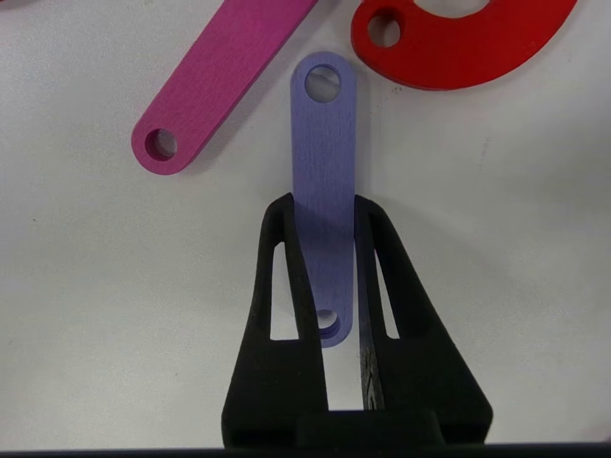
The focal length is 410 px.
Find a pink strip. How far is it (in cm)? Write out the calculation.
Pixel: (251, 27)
Edge pixels: (188, 51), (243, 93)
Span in pixels = √((243 - 188)² + (93 - 51)²) = 69 px
Actual span ≈ 1.8 cm
Distance = focal length · actual span / span in pixels = 410 · 1.8 / 69 = 10.7 cm
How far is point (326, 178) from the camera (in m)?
0.115
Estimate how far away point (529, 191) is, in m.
0.128
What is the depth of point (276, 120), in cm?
12.2
